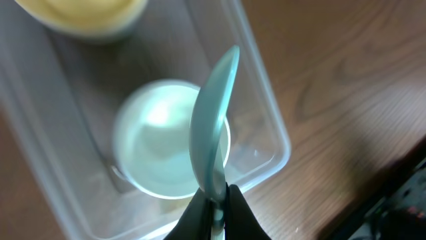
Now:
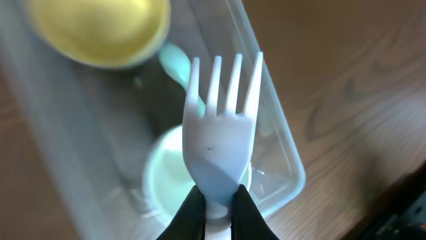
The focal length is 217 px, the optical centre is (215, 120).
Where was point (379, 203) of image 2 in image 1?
[368, 187]
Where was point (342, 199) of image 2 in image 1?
[331, 182]
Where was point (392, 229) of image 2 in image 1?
[381, 211]
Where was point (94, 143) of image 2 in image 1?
[72, 117]
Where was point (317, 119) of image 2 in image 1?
[307, 100]
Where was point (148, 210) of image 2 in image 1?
[131, 188]
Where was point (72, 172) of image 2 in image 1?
[47, 147]
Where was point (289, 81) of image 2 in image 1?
[279, 60]
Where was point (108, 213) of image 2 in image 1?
[86, 191]
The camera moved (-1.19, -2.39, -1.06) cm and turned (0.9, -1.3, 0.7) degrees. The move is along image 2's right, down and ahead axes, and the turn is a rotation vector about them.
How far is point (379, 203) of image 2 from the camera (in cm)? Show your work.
Match in image 1: (368, 187)
Lens distortion: small
Without the rotation = (368, 187) rotated by (-0.9, 1.3, -0.7) degrees = (377, 190)
Disparity in y = 190 − 203 = -13 px
Pixels from centre = 190 − 120 = 70 px
Depth = (focal length × move down − pixels from centre × move ahead) ÷ disparity = (217 × (-2.39) − 70 × (-1.06)) ÷ (-13) = (-518.63 − (-74.2)) ÷ (-13) = -444.43 ÷ (-13) = 34.2 cm
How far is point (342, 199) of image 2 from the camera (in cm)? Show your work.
Match in image 1: (331, 182)
Lens distortion: small
Without the rotation = (331, 182) rotated by (-0.9, 1.3, -0.7) degrees = (339, 185)
Disparity in y = 185 − 199 = -14 px
Pixels from centre = 185 − 120 = 65 px
Depth = (focal length × move down − pixels from centre × move ahead) ÷ disparity = (217 × (-2.39) − 65 × (-1.06)) ÷ (-14) = (-518.63 − (-68.9)) ÷ (-14) = -449.73 ÷ (-14) = 32.1 cm
